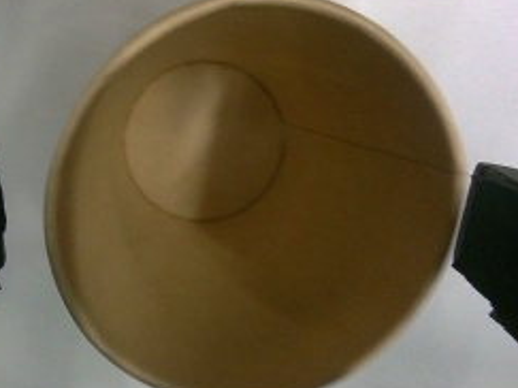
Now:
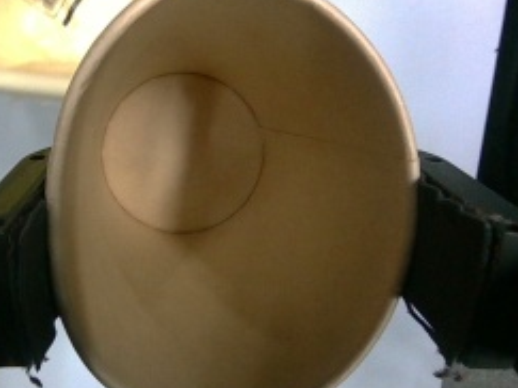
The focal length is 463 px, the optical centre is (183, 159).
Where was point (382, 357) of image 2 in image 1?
out of view
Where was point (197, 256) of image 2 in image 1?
moved
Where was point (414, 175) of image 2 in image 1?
on the gripper
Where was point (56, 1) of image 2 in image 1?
out of view
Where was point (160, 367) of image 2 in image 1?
moved
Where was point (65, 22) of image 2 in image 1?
out of view
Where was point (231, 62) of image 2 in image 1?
moved
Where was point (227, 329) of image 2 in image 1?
moved
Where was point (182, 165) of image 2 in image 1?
moved
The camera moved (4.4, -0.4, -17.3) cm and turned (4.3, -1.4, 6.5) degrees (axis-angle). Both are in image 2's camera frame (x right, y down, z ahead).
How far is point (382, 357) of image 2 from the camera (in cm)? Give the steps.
Same point in image 1: out of view, so can't triangulate
Depth by eye ≈ 36.2 cm
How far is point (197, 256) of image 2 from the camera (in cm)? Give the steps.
Same point in image 1: it moved, so can't triangulate
Depth by eye ≈ 13.4 cm
